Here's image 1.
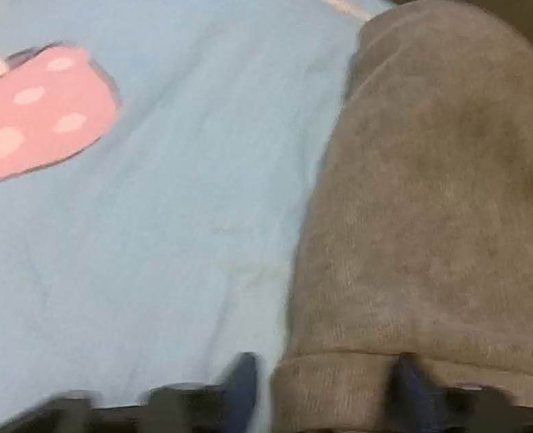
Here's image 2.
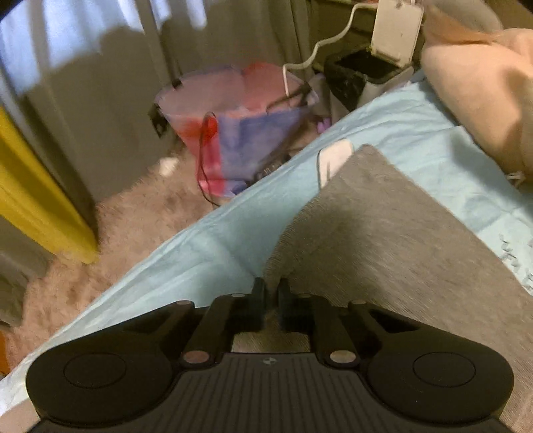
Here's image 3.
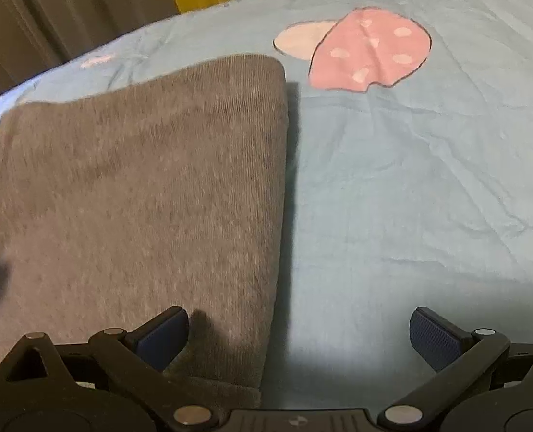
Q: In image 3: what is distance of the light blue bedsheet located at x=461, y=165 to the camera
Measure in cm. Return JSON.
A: {"result_cm": 18.0}
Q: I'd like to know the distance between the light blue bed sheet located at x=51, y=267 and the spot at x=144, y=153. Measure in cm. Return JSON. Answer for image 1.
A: {"result_cm": 6.9}
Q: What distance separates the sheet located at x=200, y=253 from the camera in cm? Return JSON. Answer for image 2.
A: {"result_cm": 16.9}
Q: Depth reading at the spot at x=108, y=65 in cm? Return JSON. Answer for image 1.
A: {"result_cm": 25.6}
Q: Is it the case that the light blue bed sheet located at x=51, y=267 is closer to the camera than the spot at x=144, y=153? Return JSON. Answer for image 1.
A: {"result": true}
